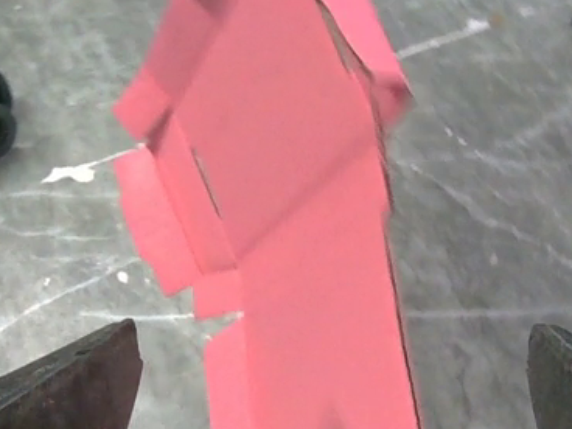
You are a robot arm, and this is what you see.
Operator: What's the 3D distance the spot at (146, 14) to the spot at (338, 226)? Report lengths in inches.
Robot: About 13.8 inches.
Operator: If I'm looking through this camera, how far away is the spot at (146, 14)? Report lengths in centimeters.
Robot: About 50.9 centimeters.
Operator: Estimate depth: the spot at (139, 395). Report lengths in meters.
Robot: About 0.390 meters.
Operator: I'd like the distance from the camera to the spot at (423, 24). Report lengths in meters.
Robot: About 0.482 meters.
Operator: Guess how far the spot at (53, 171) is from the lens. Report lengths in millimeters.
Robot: About 460 millimeters.
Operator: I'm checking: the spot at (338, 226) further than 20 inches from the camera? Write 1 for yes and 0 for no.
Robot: 0
